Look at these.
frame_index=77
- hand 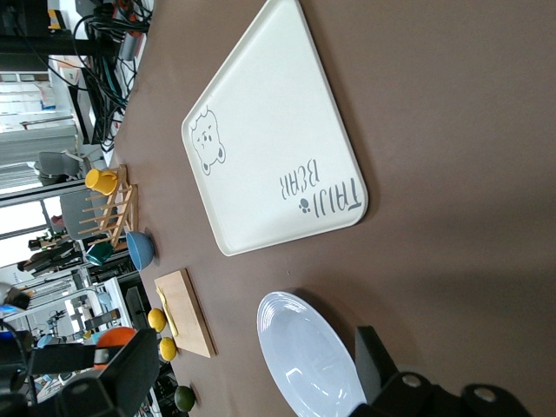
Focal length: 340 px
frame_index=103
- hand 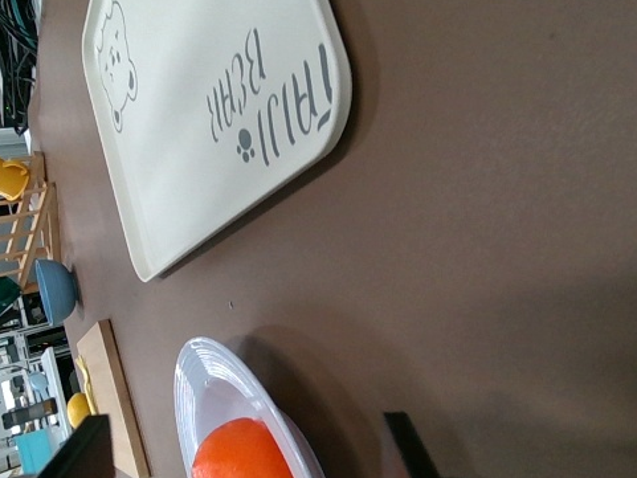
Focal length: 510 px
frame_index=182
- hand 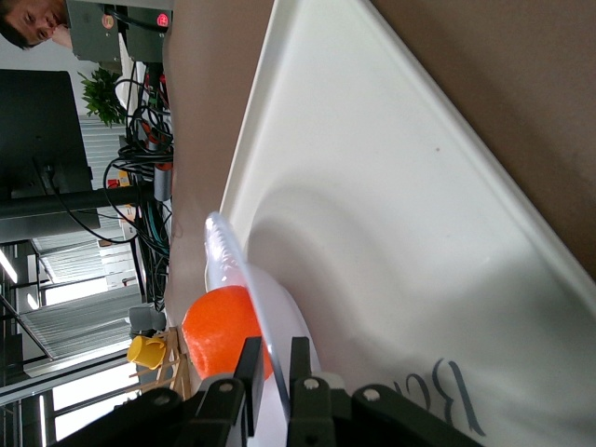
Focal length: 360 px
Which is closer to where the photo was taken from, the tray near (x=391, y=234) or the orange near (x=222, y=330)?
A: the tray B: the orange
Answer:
A
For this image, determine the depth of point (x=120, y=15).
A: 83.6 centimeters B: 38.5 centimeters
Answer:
B
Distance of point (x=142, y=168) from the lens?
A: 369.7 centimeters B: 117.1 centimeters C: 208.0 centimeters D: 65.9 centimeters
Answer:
D
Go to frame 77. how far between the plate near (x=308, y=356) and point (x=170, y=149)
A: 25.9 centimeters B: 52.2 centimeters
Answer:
B
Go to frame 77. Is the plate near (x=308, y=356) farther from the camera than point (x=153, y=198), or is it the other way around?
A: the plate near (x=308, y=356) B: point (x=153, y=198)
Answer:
B
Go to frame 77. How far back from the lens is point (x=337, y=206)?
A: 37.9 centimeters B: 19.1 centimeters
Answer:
A
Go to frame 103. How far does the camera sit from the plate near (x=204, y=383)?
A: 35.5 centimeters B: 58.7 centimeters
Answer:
A
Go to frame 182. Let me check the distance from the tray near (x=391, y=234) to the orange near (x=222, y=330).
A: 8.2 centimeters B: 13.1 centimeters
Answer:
B
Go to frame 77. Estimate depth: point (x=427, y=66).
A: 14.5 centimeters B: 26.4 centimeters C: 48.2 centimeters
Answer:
B
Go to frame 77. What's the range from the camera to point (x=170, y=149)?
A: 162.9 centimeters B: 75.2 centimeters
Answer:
B
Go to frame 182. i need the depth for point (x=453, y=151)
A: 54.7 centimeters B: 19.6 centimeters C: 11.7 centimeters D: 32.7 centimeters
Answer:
C
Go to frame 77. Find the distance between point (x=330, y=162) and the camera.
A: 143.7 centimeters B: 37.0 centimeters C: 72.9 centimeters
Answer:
B
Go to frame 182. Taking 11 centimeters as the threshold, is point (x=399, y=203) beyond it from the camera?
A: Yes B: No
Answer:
A
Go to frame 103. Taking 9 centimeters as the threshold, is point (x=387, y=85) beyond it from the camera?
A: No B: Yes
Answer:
B
